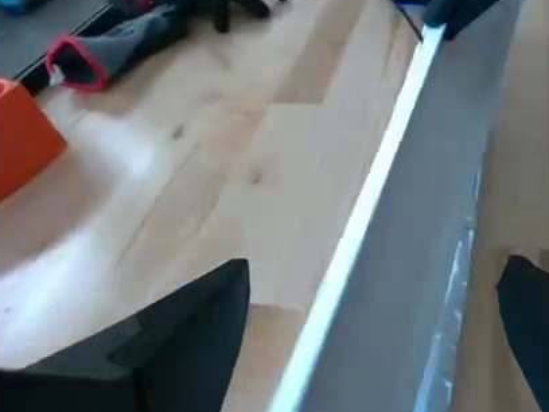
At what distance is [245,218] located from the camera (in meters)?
0.29

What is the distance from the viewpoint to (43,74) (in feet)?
1.65

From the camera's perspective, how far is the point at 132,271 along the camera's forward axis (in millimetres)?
286

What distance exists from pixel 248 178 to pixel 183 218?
53 mm

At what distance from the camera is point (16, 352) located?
26.6 cm

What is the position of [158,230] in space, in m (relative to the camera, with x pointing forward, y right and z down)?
(0.306, -0.077, 0.017)

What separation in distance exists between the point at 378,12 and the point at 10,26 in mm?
3772

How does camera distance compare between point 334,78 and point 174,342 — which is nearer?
point 174,342

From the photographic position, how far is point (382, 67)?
37.7 cm

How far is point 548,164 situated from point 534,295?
0.705 ft

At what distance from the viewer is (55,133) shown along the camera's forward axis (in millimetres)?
398

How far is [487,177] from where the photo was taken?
262mm

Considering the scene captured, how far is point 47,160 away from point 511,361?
380 millimetres

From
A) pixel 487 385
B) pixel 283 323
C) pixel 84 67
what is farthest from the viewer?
pixel 84 67

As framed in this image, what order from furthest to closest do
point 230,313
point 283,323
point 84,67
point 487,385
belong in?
point 84,67, point 283,323, point 487,385, point 230,313

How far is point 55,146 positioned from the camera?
1.311 ft

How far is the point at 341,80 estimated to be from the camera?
37.9 centimetres

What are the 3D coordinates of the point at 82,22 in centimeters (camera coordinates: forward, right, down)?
(55.5, -22.9, -22.2)

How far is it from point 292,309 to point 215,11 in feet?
1.30

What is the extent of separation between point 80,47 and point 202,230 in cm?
25.8

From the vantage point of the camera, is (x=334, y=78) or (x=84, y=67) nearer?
(x=334, y=78)

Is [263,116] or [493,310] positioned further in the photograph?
[263,116]

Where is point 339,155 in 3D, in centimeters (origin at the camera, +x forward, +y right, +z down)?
(31.1, 4.8, -3.6)
